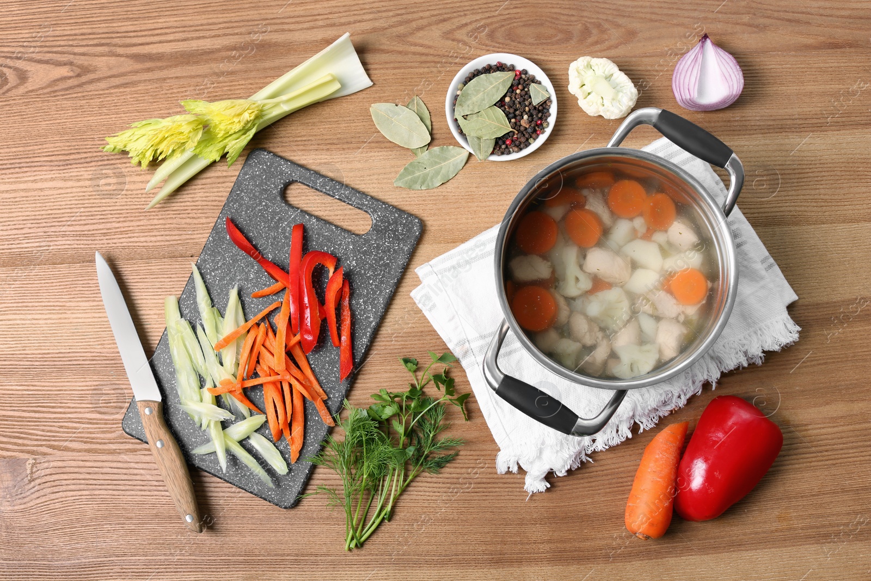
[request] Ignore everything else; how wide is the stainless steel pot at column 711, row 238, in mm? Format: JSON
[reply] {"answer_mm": 179}
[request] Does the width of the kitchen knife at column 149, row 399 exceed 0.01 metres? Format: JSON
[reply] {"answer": true}
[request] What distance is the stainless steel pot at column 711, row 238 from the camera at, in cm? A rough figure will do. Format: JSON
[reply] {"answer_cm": 50}
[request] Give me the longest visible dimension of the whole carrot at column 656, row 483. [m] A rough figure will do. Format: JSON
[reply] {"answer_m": 0.10}
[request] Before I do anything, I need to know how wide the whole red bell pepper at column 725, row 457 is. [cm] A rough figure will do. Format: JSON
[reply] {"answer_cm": 7}
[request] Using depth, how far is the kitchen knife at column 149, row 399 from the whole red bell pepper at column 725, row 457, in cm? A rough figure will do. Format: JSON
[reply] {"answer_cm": 51}
